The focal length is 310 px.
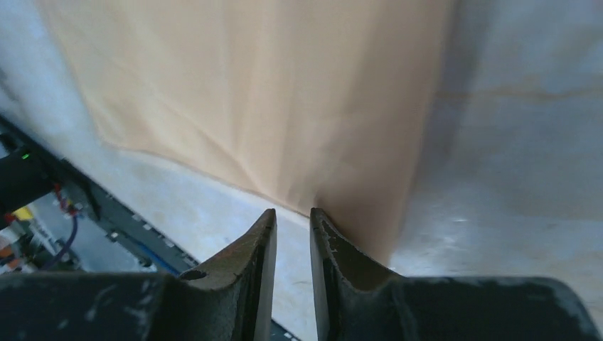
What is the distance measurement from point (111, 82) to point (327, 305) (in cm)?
20.1

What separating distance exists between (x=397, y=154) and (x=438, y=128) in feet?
0.060

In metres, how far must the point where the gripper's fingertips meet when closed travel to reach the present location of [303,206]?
0.013

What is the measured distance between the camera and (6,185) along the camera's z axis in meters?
0.358

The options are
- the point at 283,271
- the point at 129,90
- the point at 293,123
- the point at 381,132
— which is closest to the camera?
the point at 381,132

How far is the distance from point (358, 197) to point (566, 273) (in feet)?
0.253

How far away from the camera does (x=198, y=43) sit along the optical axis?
0.448 ft

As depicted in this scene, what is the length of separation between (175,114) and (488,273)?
0.574ft

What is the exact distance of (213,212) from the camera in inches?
8.83

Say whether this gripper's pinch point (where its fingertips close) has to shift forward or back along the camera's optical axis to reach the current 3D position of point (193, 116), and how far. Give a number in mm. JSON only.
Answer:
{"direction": "forward", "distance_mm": 20}

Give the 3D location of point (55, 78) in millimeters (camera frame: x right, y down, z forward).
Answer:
(-202, -77, 248)

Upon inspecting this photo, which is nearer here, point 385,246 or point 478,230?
point 478,230

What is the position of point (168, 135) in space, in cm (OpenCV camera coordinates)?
(-8.6, -2.4, 19.7)

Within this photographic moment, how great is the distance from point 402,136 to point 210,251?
21.8 cm

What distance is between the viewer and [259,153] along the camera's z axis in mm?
156

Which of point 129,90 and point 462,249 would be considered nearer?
point 462,249

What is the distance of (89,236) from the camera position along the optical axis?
51.7cm

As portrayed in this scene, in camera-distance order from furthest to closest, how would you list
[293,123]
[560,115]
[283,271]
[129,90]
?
[283,271]
[129,90]
[293,123]
[560,115]

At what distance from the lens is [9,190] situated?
0.360 m

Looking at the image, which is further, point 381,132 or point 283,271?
point 283,271

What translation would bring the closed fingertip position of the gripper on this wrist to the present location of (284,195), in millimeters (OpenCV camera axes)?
(-6, -8, 17)

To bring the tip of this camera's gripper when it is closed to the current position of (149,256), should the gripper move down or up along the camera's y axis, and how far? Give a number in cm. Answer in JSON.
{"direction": "down", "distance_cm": 8.2}

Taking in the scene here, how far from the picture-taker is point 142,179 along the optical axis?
0.265 m

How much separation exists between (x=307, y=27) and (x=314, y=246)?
0.296ft

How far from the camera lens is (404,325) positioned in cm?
3.5

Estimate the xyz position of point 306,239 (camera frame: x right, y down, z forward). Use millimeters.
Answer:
(3, 39, 179)

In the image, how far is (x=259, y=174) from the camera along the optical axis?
16.6 cm
